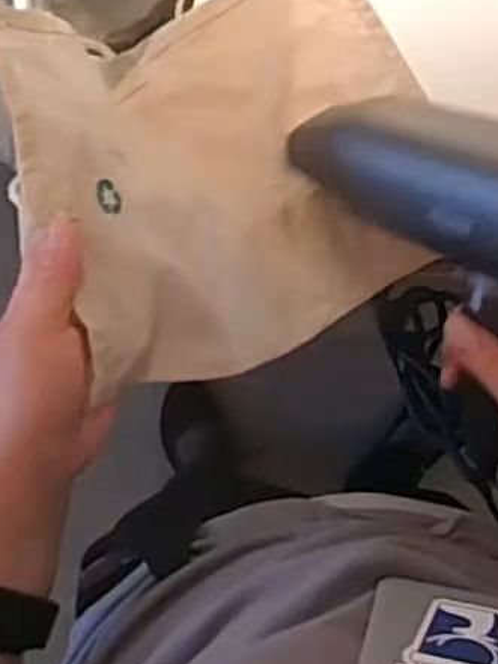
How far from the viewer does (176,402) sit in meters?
1.309

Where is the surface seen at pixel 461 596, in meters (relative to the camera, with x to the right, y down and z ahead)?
(0.085, 0.107, 0.354)

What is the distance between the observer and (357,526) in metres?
0.407

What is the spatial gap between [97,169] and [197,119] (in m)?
0.128

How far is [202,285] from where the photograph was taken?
0.495 metres

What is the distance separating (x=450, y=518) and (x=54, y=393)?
0.207 metres

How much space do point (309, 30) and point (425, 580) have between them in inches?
13.94

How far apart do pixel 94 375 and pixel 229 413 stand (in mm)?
880

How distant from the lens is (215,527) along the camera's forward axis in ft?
1.592

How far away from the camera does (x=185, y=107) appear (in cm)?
56.3

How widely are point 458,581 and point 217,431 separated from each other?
0.958m

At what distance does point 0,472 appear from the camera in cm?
41.7

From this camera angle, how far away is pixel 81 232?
0.444 m

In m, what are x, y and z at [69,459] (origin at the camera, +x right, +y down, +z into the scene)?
(-0.084, 0.061, 0.437)

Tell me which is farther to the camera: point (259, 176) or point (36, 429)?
point (259, 176)

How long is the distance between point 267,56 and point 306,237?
0.390ft

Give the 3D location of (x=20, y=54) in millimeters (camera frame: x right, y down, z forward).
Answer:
(-109, -133, 445)

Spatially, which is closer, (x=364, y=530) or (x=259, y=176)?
(x=364, y=530)

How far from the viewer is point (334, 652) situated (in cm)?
31.3

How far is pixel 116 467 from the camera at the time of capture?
1250 mm
